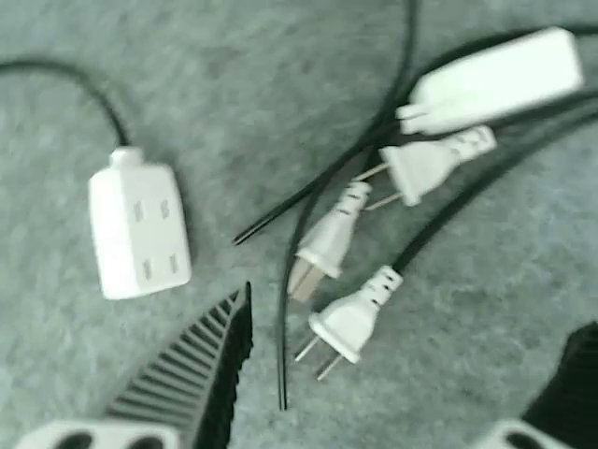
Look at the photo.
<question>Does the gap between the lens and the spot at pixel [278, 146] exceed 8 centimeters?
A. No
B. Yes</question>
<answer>B</answer>
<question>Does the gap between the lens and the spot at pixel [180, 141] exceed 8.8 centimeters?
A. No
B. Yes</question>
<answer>B</answer>
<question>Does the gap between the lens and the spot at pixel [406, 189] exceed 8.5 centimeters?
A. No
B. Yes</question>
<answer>B</answer>
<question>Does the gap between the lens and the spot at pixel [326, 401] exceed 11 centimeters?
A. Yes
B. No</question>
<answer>A</answer>
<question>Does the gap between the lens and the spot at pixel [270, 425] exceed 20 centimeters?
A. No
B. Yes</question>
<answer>A</answer>
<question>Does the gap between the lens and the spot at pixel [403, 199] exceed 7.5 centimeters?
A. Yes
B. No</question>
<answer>A</answer>
